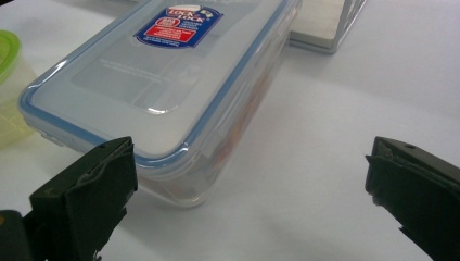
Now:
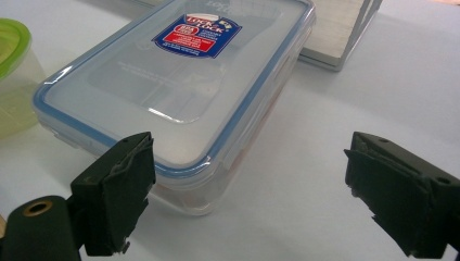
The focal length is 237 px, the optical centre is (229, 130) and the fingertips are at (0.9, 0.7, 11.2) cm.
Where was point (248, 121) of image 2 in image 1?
[228, 107]
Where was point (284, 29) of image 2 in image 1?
[267, 13]
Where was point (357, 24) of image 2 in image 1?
[347, 2]
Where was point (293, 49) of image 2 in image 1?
[276, 32]
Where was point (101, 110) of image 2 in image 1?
[85, 108]
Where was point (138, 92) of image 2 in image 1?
[121, 88]
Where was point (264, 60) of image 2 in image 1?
[245, 45]
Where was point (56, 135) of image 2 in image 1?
[43, 135]
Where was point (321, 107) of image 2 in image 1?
[315, 91]
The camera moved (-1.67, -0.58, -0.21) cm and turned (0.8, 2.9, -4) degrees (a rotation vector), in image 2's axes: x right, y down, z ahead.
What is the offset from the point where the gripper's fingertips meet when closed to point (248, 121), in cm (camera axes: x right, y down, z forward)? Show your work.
Same point in image 1: (228, 107)
Lens distortion: small
Without the rotation = (228, 107) rotated by (-0.8, -2.9, 4) degrees = (218, 110)
Shift in x = 218 - 248 = -30 px
Pixels from centre = 218 - 229 = -11 px
Depth = (focal length · move right - pixels from centre · move ahead) / shift = (237 · (-1.67) - (-11) · (-0.21)) / (-30) = (-395.79 - 2.31) / (-30) = -398.1 / (-30) = 13.3 cm
Right of the camera = (x - centre x) · depth / focal length = (248 - 229) · 13.3 / 237 = 1.1 cm
Down from the camera = (y - centre y) · depth / focal length = (121 - 130) · 13.3 / 237 = -0.5 cm
Offset = (right, down, depth) - fingertips = (1.1, -0.5, 13.3) - (0.9, 0.7, 11.2) = (0.2, -1.2, 2.1) cm
Would the fingertips close on that exact spot? no
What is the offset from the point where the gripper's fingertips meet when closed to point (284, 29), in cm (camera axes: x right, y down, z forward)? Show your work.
Same point in image 1: (267, 13)
Lens distortion: small
Without the rotation = (267, 13) rotated by (-0.8, -2.9, 4) degrees = (262, 20)
Shift in x = 262 - 284 = -22 px
Pixels from centre = 262 - 229 = 33 px
Depth = (focal length · move right - pixels from centre · move ahead) / shift = (237 · (-1.67) - 33 · (-0.21)) / (-22) = (-395.79 - (-6.93)) / (-22) = -388.86 / (-22) = 17.7 cm
Right of the camera = (x - centre x) · depth / focal length = (284 - 229) · 17.7 / 237 = 4.1 cm
Down from the camera = (y - centre y) · depth / focal length = (29 - 130) · 17.7 / 237 = -7.5 cm
Offset = (right, down, depth) - fingertips = (4.1, -7.5, 17.7) - (0.9, 0.7, 11.2) = (3.2, -8.2, 6.5) cm
Would the fingertips close on that exact spot? no
